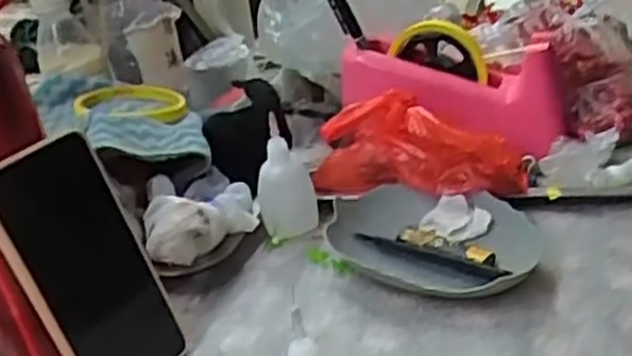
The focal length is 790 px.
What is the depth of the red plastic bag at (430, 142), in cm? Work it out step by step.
Endpoints: (313, 172), (528, 171)
Real span ~ 17.7 cm
Span in pixels = sqrt((528 - 313)**2 + (172 - 171)**2) = 215 px
Distance from the camera = focal length * real span / span in pixels = 790 * 17.7 / 215 = 65.0 cm
